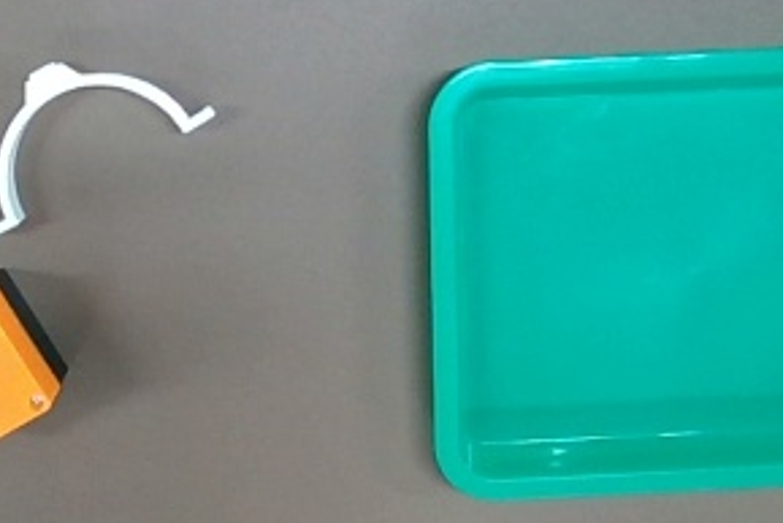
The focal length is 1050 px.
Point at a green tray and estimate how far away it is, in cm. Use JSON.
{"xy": [711, 261], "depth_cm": 63.8}
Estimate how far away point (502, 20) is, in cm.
61.3
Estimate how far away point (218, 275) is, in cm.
63.8
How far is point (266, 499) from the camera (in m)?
0.663
